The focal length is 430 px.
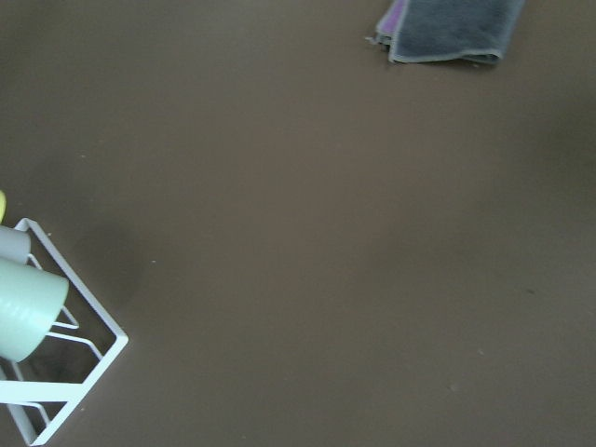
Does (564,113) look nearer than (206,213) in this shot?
Yes

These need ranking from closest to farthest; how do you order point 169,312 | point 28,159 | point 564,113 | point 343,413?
1. point 343,413
2. point 564,113
3. point 169,312
4. point 28,159

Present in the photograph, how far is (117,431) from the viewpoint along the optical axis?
0.398 metres

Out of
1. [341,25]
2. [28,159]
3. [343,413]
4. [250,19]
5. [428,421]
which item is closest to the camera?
[428,421]

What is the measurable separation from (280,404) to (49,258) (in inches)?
13.01

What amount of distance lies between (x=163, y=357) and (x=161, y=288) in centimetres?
6.8

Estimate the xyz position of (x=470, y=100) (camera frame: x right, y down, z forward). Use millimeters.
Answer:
(158, -112, 396)

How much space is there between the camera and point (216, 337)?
399 mm

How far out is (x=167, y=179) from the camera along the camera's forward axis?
485 millimetres

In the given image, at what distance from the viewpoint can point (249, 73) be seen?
1.638ft

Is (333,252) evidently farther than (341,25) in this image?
No

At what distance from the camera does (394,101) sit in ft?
1.387

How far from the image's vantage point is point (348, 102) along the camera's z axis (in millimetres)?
439

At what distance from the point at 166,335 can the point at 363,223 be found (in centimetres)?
21.8

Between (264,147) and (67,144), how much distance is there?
0.287m

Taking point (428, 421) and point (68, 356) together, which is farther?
point (68, 356)

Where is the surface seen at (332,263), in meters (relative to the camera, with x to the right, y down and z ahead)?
(0.030, 0.037, 0.386)

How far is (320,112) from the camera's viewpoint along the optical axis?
447 millimetres

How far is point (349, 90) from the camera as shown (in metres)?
0.444

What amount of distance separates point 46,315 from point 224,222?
6.92 inches

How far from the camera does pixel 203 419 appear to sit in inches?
14.80

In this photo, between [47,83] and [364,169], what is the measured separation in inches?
19.79

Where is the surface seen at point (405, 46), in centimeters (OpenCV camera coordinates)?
(10.7, -17.8, 43.4)
